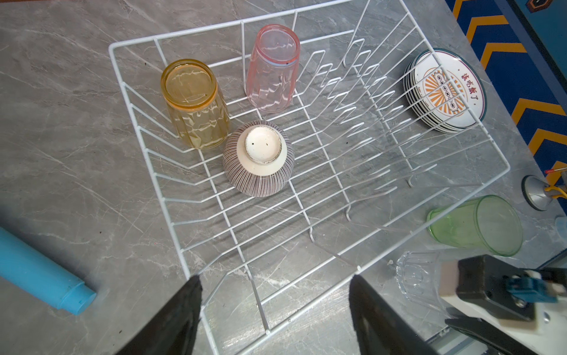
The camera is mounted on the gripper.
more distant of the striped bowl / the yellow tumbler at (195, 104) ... the striped bowl
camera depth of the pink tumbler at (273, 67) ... 26 cm
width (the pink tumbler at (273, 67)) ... 7 cm
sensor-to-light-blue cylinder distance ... 23 cm
